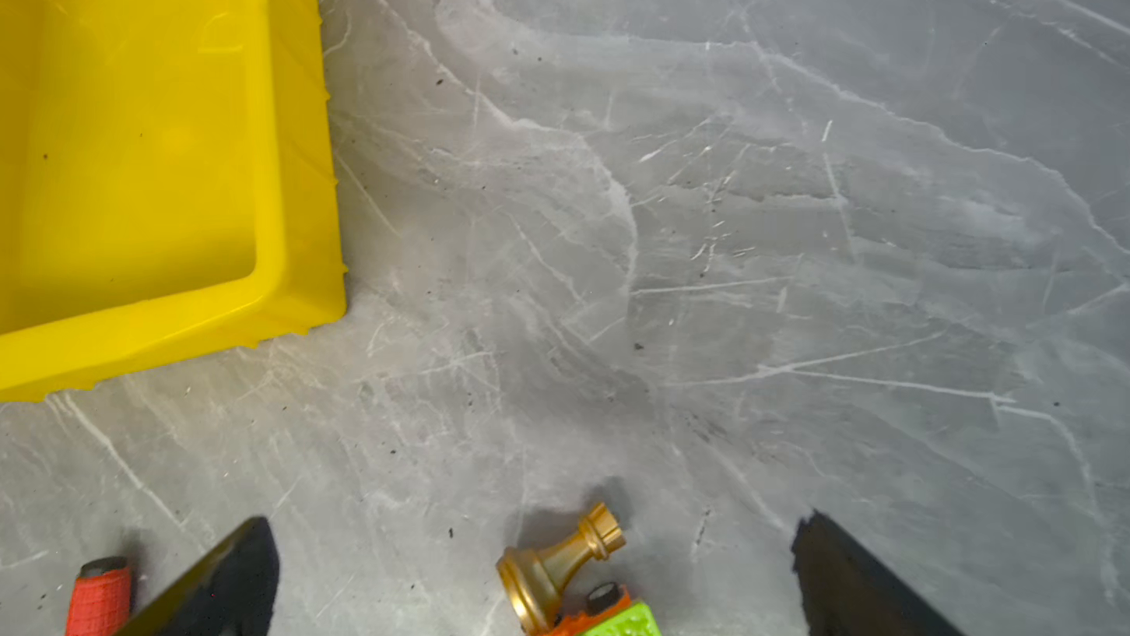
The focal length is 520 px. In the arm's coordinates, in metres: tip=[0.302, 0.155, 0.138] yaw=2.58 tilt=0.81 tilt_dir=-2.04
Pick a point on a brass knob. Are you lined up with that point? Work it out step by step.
Brass knob: at (534, 571)
Where the gripper would land, going straight down: (565, 487)
Gap right in the image: about -0.011 m
Gap up in the image: about -0.024 m
Image right, in the arm's axes = (cos(yaw), sin(yaw)) = (cos(2.58), sin(2.58)) = (-0.846, 0.533)
Image up, in the arm's axes = (-sin(yaw), cos(yaw)) = (-0.533, -0.846)
Move = gap right * image right + gap up * image up = -0.011 * (-0.846, 0.533) + (-0.024) * (-0.533, -0.846) = (0.022, 0.014) m
Target = tip + move = (0.302, 0.155) + (0.022, 0.014) = (0.324, 0.169) m
Distance to move = sqrt(0.022^2 + 0.014^2) = 0.026 m
Lined up (within 0.02 m)? 0.026 >= 0.02, so no
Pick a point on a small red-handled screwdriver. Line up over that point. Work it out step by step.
Small red-handled screwdriver: at (103, 584)
Where the gripper would land, going straight down: (565, 487)
Gap right in the image: about -0.178 m
Gap up in the image: about -0.032 m
Image right, in the arm's axes = (cos(yaw), sin(yaw)) = (cos(2.58), sin(2.58)) = (-0.846, 0.533)
Image up, in the arm's axes = (-sin(yaw), cos(yaw)) = (-0.533, -0.846)
Move = gap right * image right + gap up * image up = -0.178 * (-0.846, 0.533) + (-0.032) * (-0.533, -0.846) = (0.168, -0.068) m
Target = tip + move = (0.302, 0.155) + (0.168, -0.068) = (0.470, 0.087) m
Distance to move = sqrt(0.168^2 + (-0.068)^2) = 0.181 m
Lined up already (within 0.02 m)? 0.181 >= 0.02, so no
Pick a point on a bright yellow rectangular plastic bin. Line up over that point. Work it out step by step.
Bright yellow rectangular plastic bin: at (72, 217)
Where the gripper would land, going straight down: (565, 487)
Gap right in the image: about -0.247 m
Gap up in the image: about 0.118 m
Image right, in the arm's axes = (cos(yaw), sin(yaw)) = (cos(2.58), sin(2.58)) = (-0.846, 0.533)
Image up, in the arm's axes = (-sin(yaw), cos(yaw)) = (-0.533, -0.846)
Move = gap right * image right + gap up * image up = -0.247 * (-0.846, 0.533) + 0.118 * (-0.533, -0.846) = (0.146, -0.231) m
Target = tip + move = (0.302, 0.155) + (0.146, -0.231) = (0.448, -0.076) m
Distance to move = sqrt(0.146^2 + (-0.231)^2) = 0.273 m
Lined up already (within 0.02 m)? 0.273 >= 0.02, so no
